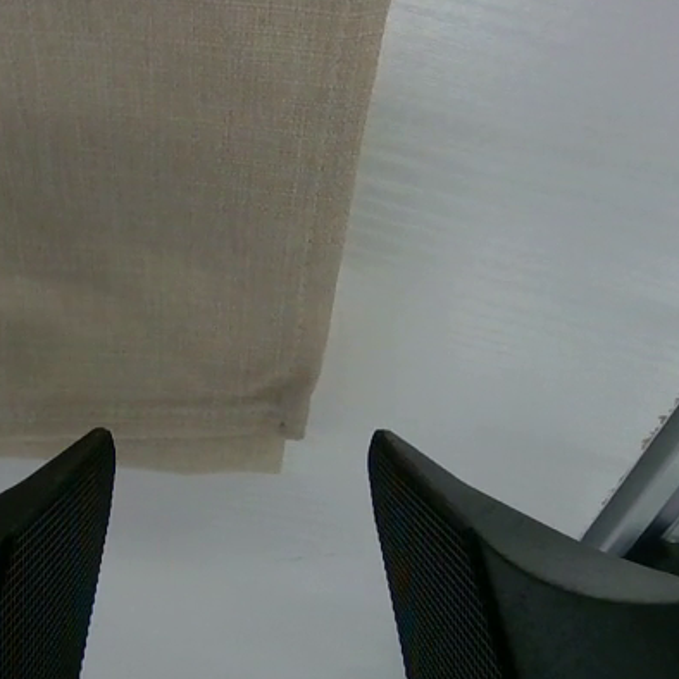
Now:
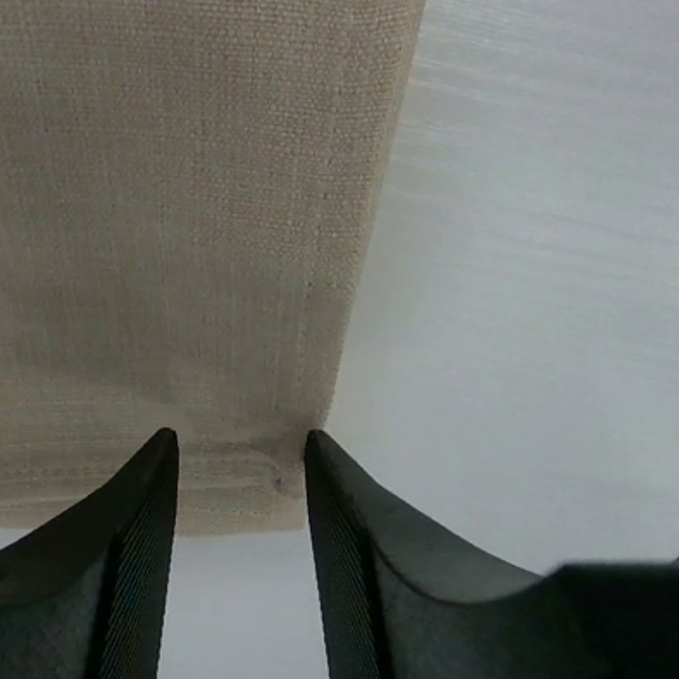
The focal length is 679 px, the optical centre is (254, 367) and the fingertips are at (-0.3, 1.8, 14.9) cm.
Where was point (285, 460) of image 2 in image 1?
[288, 406]
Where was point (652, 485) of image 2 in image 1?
[572, 444]
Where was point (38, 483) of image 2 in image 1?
[75, 423]
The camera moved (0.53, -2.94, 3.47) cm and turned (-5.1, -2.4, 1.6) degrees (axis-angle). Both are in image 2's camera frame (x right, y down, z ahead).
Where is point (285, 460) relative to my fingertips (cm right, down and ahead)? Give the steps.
Match in image 1: (288, 406)
Lens distortion: small
With the camera's turn undone = (288, 406) rotated by (5.1, 2.4, -1.6) degrees = (317, 344)
Shift in y = 344 - 460 = -116 px
Pixels from centre = 344 - 367 = -23 px
Depth = (focal length * move down - pixels from centre * move ahead) / shift = (679 * (-2.94) - (-23) * 3.47) / (-116) = (-1996.26 - (-79.81)) / (-116) = -1916.45 / (-116) = 16.5 cm
Right of the camera = (x - centre x) * depth / focal length = (285 - 254) * 16.5 / 679 = 0.8 cm
Down from the camera = (y - centre y) * depth / focal length = (460 - 367) * 16.5 / 679 = 2.3 cm
Offset = (right, down, depth) - fingertips = (0.8, 2.3, 16.5) - (-0.3, 1.8, 14.9) = (1.1, 0.5, 1.6) cm
If I closed now, would that point be between the fingertips? maybe
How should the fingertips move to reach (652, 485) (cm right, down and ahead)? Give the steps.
Match in image 1: (572, 444)
Lens distortion: small
With the camera's turn undone = (572, 444) rotated by (5.1, 2.4, -1.6) degrees = (607, 375)
Shift in y = 375 - 485 = -110 px
Pixels from centre = 375 - 367 = 8 px
Depth = (focal length * move down - pixels from centre * move ahead) / shift = (679 * (-2.94) - 8 * 3.47) / (-110) = (-1996.26 - 27.76) / (-110) = -2024.02 / (-110) = 18.4 cm
Right of the camera ≈ 10.9 cm
Down from the camera ≈ 3.2 cm
Offset = (right, down, depth) - fingertips = (10.9, 3.2, 18.4) - (-0.3, 1.8, 14.9) = (11.2, 1.4, 3.5) cm
If I closed now, would that point be between the fingertips? no
